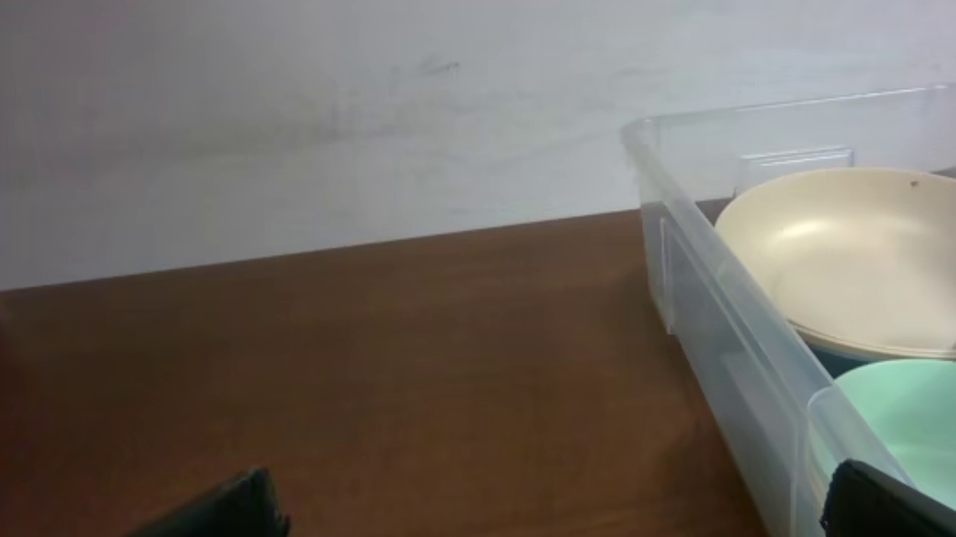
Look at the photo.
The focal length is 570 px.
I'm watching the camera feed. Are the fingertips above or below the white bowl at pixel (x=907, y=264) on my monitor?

Below

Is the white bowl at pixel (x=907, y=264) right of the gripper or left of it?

Right

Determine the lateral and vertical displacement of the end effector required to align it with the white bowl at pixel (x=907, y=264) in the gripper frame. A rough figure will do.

Right: 25 cm, down: 9 cm

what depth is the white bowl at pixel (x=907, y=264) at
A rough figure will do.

41 cm

